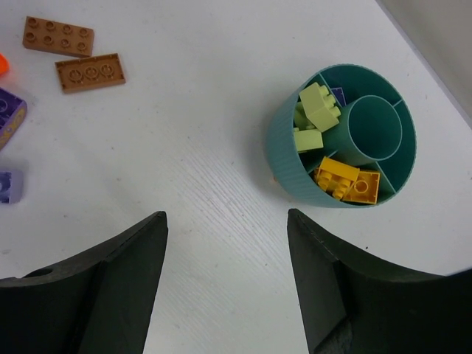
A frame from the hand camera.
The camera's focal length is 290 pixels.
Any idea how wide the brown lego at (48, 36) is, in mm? 34 mm
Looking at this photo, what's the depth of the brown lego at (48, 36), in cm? 29.9 cm
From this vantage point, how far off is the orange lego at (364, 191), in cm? 28.9 cm
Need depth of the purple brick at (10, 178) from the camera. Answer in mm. 269 mm
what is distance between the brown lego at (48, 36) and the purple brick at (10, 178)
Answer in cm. 15.2 cm
